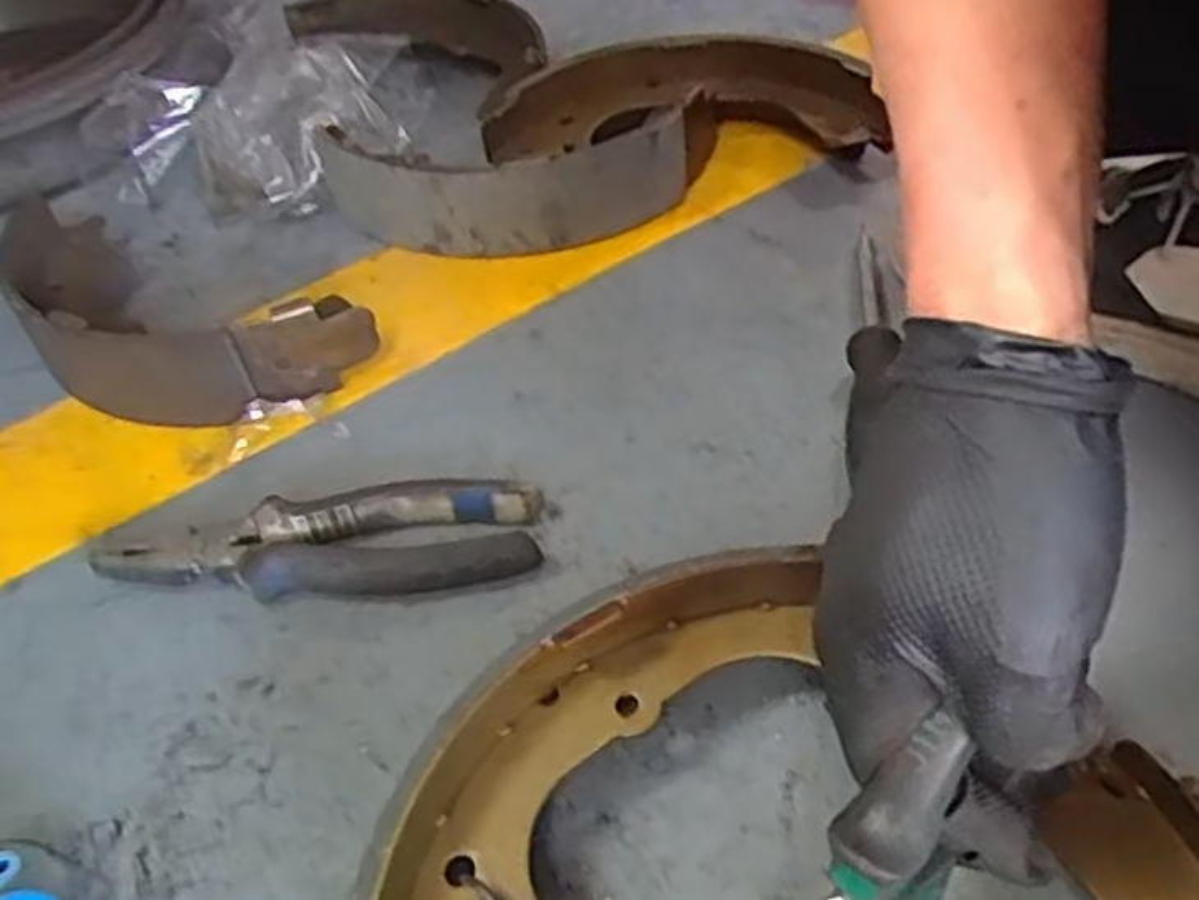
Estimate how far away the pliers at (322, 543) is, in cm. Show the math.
Edge pixels: (89, 564), (542, 517)
Real size across the view: about 19.4 cm
Size in the image = sqrt((542 - 89)^2 + (564 - 517)^2) = 455 px
Focal length: about 1050 px
Distance from the camera = focal length * real size / size in the image = 1050 * 19.4 / 455 = 44.8 cm
